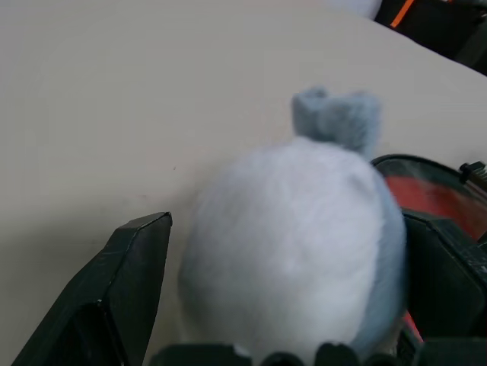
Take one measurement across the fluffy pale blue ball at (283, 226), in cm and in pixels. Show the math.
Real size ≈ 5.6 cm
Opposite edges: (192, 225), (405, 228)
Size in the image = √((405 − 192)² + (228 − 225)²) = 213 px
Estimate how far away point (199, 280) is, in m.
0.074
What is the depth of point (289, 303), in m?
0.063
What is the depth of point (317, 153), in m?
0.075
